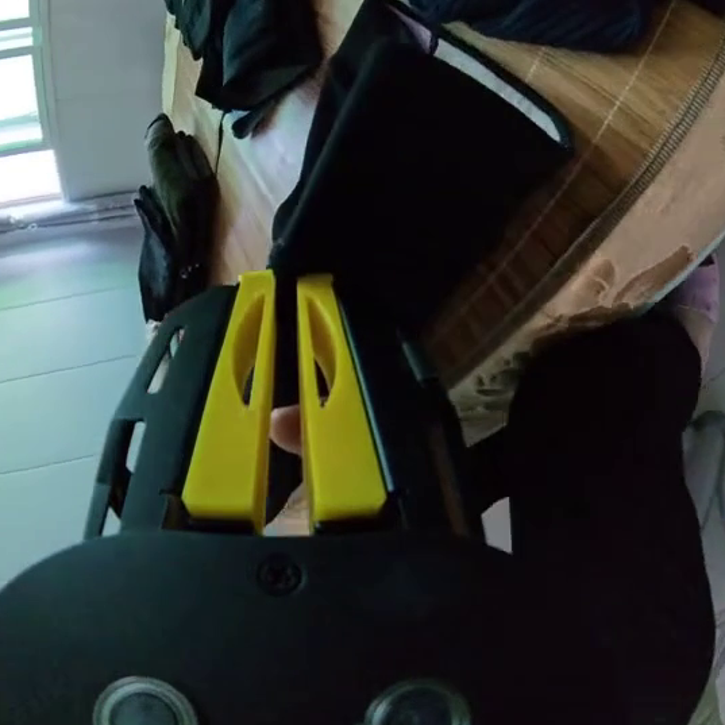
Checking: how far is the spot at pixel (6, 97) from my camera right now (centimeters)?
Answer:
The spot at pixel (6, 97) sits about 136.5 cm away.
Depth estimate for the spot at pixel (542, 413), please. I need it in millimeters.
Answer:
About 357 mm.
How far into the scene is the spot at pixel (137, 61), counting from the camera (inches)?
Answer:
The camera is 66.2 in from the spot at pixel (137, 61).
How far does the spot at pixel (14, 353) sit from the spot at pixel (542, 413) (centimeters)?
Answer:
Around 309.0 cm, point to point.
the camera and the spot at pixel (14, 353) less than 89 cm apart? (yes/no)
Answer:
No.
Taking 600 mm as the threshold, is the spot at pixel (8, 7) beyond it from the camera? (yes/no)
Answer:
Yes.
